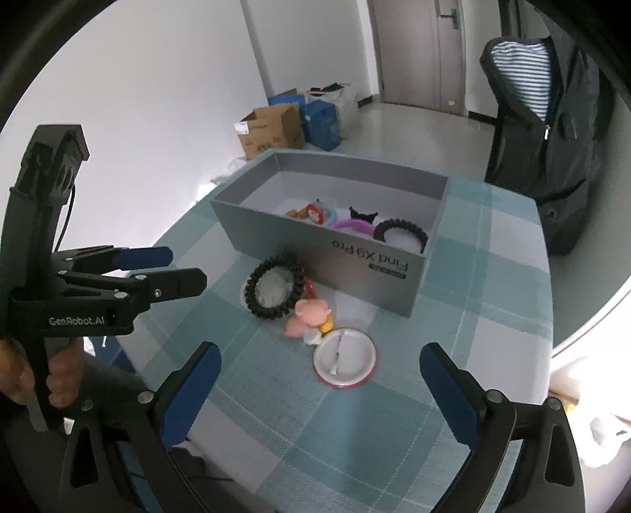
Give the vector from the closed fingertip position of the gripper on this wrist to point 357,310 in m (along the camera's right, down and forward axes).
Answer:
(0.025, -0.010, 0.044)

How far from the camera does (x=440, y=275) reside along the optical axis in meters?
0.179

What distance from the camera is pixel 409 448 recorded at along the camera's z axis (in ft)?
0.349

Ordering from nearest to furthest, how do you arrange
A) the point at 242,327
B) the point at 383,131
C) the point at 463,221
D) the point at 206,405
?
the point at 206,405 < the point at 242,327 < the point at 463,221 < the point at 383,131

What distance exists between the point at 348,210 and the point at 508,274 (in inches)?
6.53

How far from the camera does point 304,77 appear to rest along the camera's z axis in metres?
1.191

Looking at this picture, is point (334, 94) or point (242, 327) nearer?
point (242, 327)

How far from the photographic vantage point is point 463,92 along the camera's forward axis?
1.409 meters

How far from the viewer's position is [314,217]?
0.233 metres

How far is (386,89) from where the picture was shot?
1.815 metres

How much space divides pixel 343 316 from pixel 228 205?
12.4 centimetres

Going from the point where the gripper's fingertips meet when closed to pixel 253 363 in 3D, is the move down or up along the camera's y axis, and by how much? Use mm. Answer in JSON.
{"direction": "down", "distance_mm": 27}

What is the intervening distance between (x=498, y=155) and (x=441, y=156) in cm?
52.1

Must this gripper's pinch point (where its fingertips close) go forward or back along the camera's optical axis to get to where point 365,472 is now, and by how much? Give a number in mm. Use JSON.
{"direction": "back", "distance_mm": 27}

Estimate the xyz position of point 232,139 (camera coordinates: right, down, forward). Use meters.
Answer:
(-0.440, -0.658, 1.002)

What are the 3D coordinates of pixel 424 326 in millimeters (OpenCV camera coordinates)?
(71, 37, 155)

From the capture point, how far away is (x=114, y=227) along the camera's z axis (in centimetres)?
71.0

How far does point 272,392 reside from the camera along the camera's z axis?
14.3 cm

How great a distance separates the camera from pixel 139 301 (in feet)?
0.326

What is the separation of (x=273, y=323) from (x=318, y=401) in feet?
0.221

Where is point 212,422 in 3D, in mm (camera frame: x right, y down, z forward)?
(-74, 101, 131)

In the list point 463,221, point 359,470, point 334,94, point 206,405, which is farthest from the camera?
point 334,94

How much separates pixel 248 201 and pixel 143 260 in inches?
4.66

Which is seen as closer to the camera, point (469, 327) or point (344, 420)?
point (344, 420)

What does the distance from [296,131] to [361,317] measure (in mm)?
1070

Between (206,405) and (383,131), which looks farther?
(383,131)

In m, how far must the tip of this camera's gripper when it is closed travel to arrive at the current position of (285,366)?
0.044
